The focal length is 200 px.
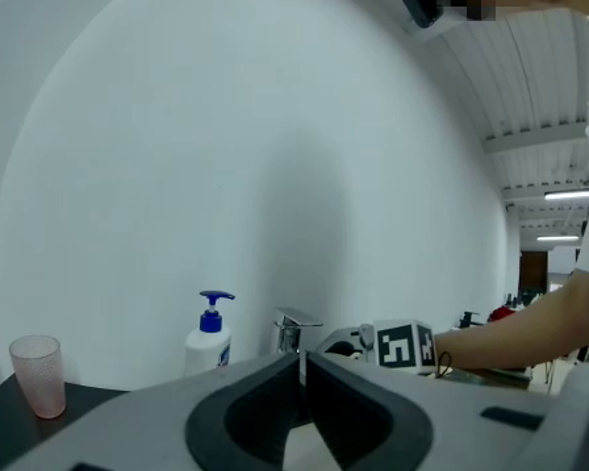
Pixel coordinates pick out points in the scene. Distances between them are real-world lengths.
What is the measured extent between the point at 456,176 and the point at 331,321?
121.0cm

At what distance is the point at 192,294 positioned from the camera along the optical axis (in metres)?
0.312

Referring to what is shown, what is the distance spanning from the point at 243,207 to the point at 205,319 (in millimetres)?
209

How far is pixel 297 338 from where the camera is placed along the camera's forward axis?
0.310m

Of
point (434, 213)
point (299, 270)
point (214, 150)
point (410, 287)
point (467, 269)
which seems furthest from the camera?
point (467, 269)

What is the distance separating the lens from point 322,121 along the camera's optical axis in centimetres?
47.9

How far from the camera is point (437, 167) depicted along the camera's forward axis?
0.833m

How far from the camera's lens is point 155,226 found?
29.2 cm

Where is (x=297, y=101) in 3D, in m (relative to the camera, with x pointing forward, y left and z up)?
(0.446, -0.006, 0.330)

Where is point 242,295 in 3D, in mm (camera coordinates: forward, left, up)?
(354, 98, -111)

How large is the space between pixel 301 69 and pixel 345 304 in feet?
2.098

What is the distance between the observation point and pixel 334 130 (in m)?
0.497

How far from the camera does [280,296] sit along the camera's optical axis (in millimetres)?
390

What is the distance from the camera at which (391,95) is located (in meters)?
0.674

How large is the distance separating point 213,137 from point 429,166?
885mm

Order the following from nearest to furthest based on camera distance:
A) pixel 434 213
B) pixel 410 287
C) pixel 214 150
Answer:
pixel 214 150
pixel 410 287
pixel 434 213

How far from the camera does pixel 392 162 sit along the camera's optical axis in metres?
0.621

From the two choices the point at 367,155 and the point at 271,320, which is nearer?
the point at 271,320

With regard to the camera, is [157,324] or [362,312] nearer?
[157,324]

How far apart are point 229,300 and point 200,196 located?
193 millimetres

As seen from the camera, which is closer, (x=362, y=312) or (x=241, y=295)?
(x=241, y=295)

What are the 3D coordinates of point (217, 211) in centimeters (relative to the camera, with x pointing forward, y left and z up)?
(34.4, 13.7, 4.5)

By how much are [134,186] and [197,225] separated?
4.98 inches
